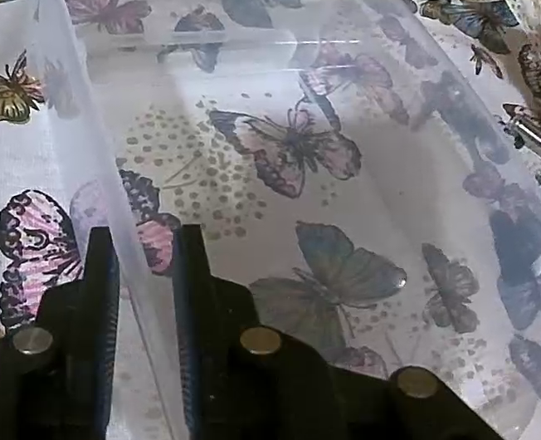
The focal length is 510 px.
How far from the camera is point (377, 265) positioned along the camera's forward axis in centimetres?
22.2

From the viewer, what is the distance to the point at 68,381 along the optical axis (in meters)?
0.07

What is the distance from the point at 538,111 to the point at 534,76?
1.94 inches

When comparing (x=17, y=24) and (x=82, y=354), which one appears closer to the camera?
(x=82, y=354)

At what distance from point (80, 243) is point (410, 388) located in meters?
0.13

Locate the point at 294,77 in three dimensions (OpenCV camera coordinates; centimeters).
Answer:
(1.4, -7.4, 26.4)

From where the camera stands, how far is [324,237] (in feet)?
0.72

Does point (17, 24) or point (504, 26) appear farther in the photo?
point (504, 26)

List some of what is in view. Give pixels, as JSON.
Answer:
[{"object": "empty clear plastic bin", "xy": [313, 158]}]

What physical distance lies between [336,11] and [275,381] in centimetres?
22.1

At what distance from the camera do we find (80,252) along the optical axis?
17.1 centimetres

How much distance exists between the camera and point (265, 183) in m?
0.22

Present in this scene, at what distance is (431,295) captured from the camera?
0.743ft

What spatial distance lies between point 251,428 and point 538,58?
1.402 feet

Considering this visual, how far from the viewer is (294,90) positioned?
10.18 inches

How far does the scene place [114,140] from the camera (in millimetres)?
202

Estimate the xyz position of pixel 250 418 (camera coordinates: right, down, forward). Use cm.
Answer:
(-0.2, 3.0, 7.4)

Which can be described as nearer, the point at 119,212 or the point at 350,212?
the point at 119,212
